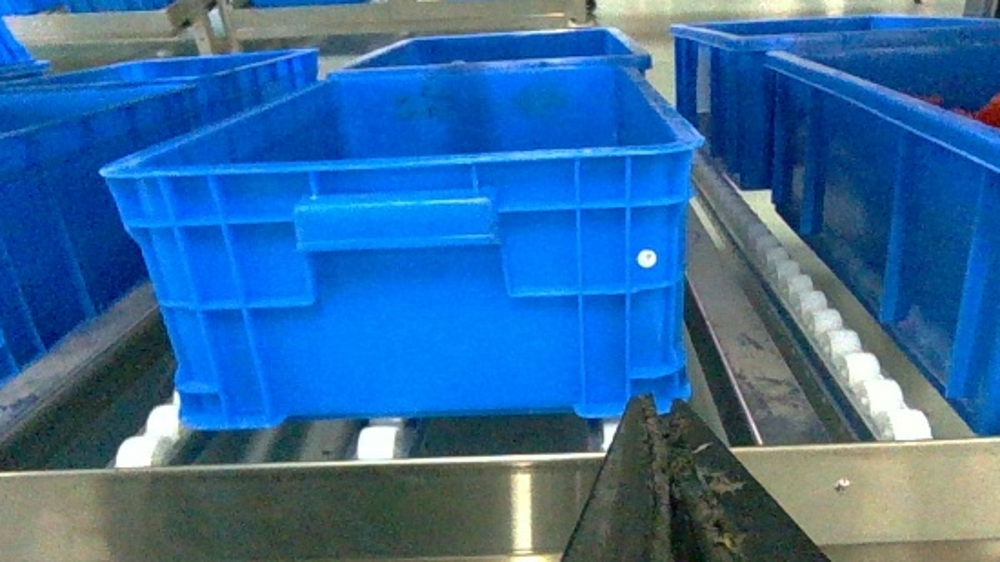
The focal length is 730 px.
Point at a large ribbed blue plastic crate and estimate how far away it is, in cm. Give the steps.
Pixel: (475, 222)
Endpoints: (143, 254), (683, 235)
Size in pixels = sqrt((683 - 143)^2 + (254 - 235)^2) = 540 px
True size: about 28.9 cm
Distance from the camera = focal length * true size / size in pixels = 730 * 28.9 / 540 = 39.1 cm
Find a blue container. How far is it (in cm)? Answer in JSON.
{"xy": [722, 79], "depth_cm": 87.4}
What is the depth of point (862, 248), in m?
0.594
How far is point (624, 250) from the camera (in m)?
0.385
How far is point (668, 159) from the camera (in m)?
0.360
